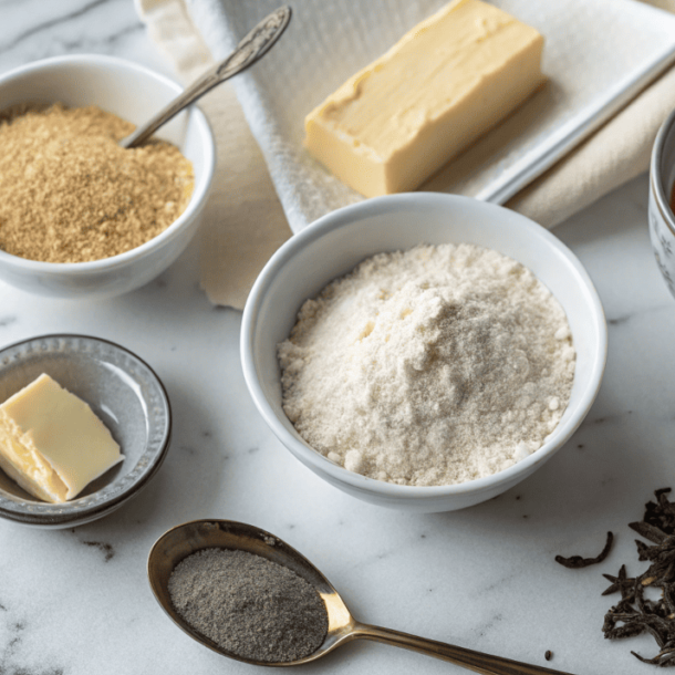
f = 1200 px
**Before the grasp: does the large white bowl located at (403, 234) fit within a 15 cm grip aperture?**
yes

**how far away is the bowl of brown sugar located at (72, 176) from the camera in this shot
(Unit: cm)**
It's 38.3 cm away.

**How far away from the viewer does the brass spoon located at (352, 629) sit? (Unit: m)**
I'd say 0.346 m.

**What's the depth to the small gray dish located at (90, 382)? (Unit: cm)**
Looks like 37.4 cm.

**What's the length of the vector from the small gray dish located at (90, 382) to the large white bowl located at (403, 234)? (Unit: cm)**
Looks like 10.8 cm.

